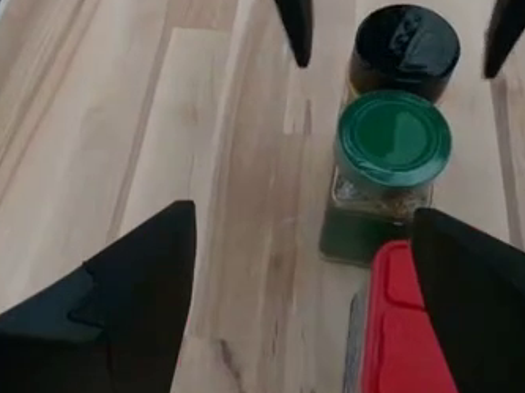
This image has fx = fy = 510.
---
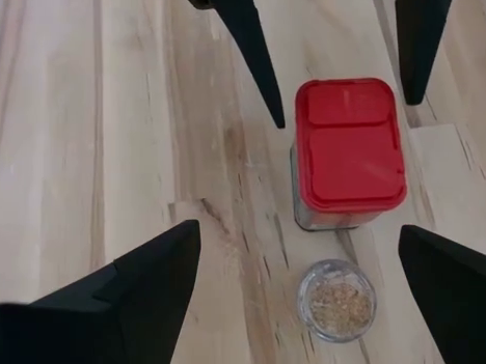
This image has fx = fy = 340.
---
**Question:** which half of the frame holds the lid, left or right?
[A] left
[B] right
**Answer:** [B]

